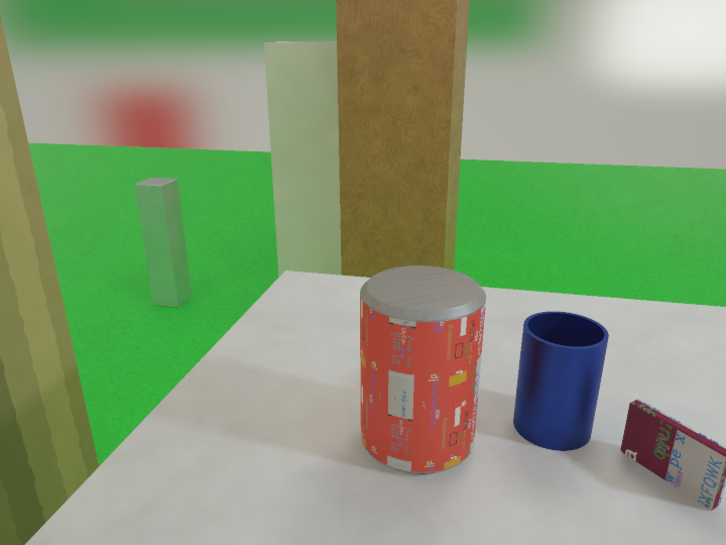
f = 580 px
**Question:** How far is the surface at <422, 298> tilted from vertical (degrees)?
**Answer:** Approx. 90 degrees

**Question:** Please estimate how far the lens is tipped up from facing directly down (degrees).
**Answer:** Approx. 68 degrees

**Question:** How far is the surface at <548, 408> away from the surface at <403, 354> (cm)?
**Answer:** Approx. 11.0 cm

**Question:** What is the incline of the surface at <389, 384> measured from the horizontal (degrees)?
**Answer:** Approx. 90 degrees

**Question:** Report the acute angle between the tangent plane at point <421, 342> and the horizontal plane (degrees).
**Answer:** Approx. 90 degrees

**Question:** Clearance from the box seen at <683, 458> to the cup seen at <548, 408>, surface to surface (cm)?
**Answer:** Approx. 1.9 cm

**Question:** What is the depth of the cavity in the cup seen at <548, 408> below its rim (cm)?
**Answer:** Approx. 6.6 cm

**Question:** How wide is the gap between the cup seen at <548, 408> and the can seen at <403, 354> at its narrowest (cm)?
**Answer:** Approx. 3.1 cm

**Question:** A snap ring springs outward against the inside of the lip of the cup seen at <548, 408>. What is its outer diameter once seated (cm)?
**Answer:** Approx. 4.6 cm

